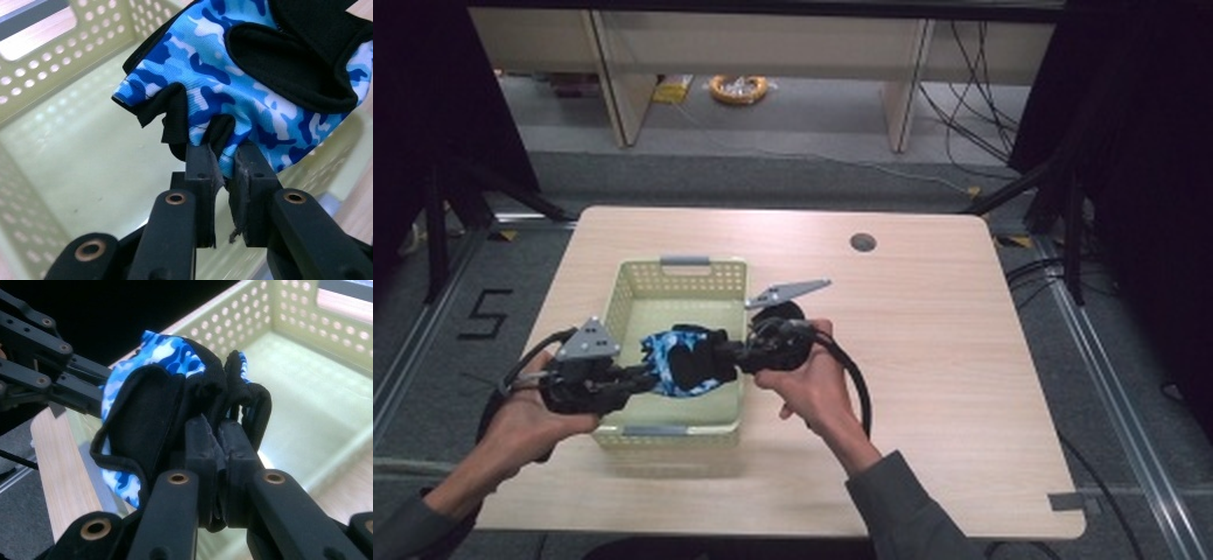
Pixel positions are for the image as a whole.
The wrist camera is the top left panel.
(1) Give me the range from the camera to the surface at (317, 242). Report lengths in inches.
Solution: It's about 2.0 in away.
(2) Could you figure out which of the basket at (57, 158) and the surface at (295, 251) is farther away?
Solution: The basket at (57, 158), I'd say.
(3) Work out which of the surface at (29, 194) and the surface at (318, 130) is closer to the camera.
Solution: The surface at (318, 130) is the nearer one.
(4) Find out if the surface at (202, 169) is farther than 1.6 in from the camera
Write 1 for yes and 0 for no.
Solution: 1
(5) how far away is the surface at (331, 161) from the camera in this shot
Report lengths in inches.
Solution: Its depth is about 7.2 in.
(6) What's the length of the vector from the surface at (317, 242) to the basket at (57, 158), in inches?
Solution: roughly 9.8 in
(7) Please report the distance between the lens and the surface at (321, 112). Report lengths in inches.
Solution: Estimated at 3.5 in.
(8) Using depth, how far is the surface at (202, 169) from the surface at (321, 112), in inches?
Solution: ~2.0 in
